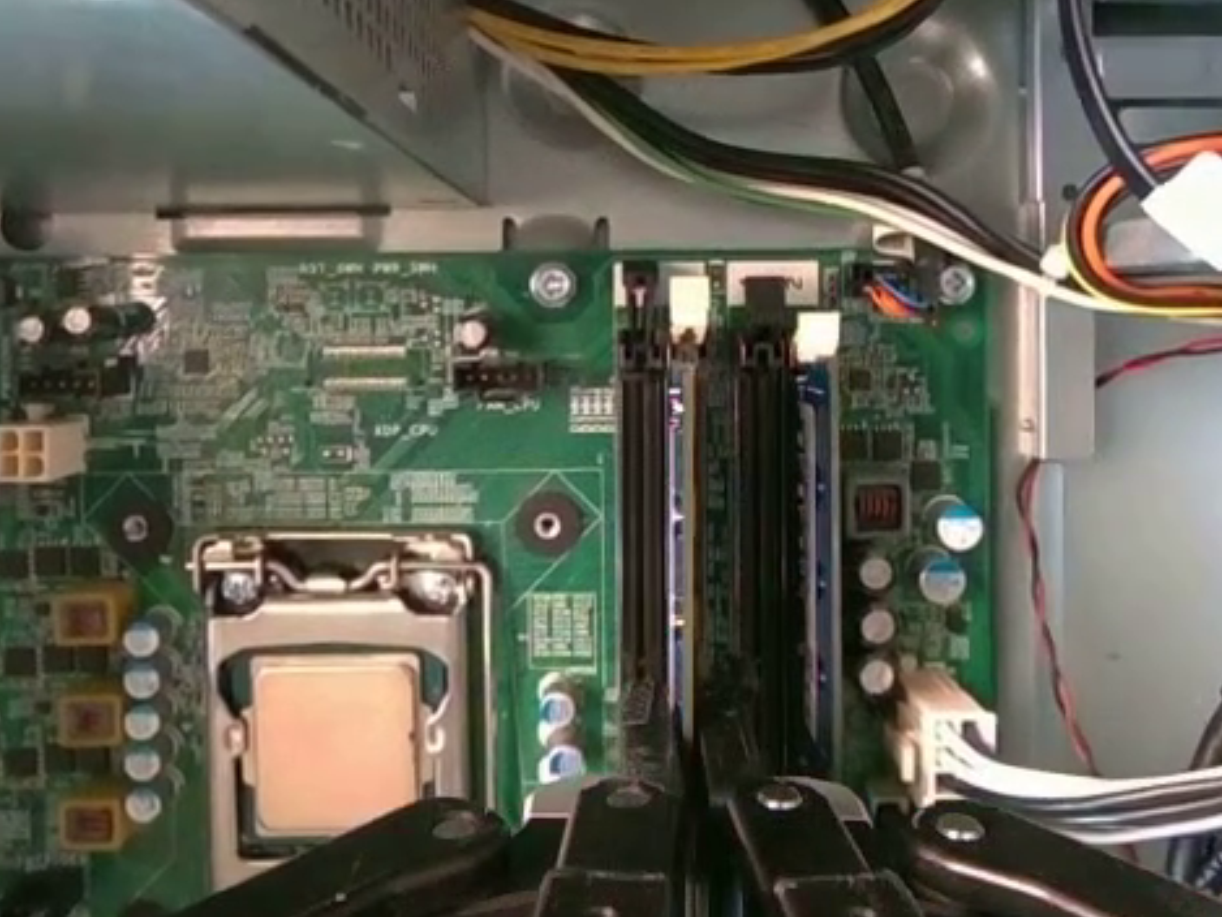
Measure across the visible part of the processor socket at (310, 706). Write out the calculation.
Real span ≈ 5.0 cm
Edge pixels: (210, 713), (493, 695)
Span in the image = √((493 − 210)² + (713 − 695)²) = 284 px
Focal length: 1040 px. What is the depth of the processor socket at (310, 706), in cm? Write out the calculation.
Distance from the camera = focal length × real span ÷ span in the image = 1040 × 5.0 ÷ 284 = 18.3 cm
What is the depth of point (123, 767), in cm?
18.5
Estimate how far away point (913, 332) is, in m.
0.19
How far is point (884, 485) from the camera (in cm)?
18.1
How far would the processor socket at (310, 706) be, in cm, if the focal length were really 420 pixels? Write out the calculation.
Distance from the camera = focal length × real span ÷ span in the image = 420 × 5.0 ÷ 284 = 7.4 cm
